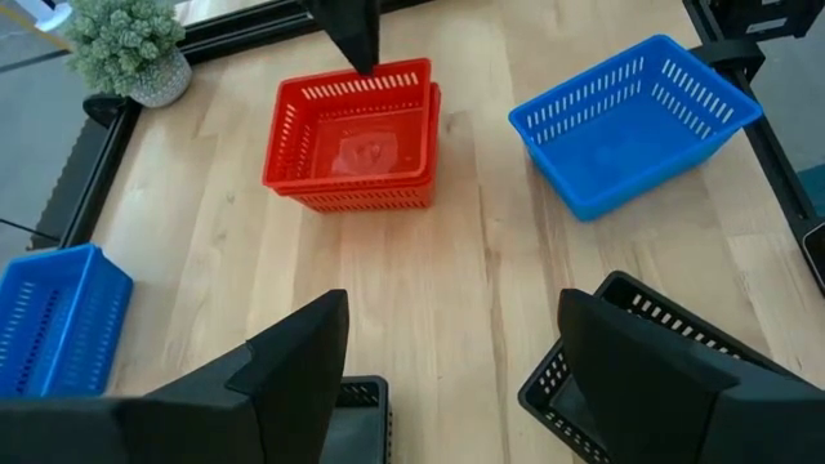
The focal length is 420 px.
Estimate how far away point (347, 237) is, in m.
0.41
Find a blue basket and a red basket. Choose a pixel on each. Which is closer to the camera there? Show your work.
Blue basket: at (637, 120), depth ≈ 38.5 cm
Red basket: at (348, 148), depth ≈ 45.7 cm
Depths: 38.5 < 45.7
Answer: blue basket
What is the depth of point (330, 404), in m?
0.09
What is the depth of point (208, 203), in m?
0.49
